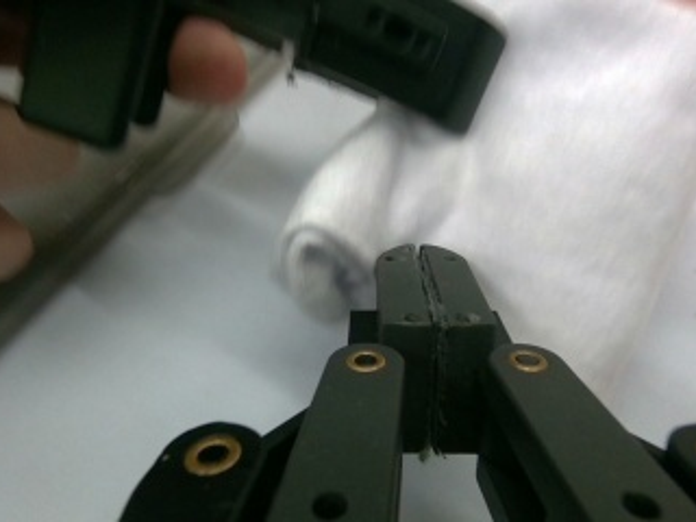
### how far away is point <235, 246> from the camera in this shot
Maybe 14.5 cm.

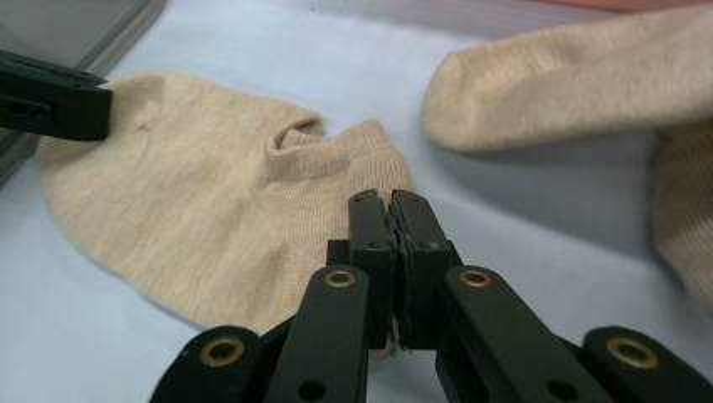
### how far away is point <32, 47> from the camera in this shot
Maybe 21.2 cm.

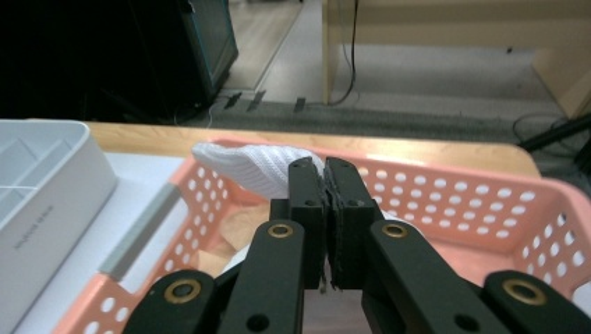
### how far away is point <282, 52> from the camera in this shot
Maybe 216.4 cm.

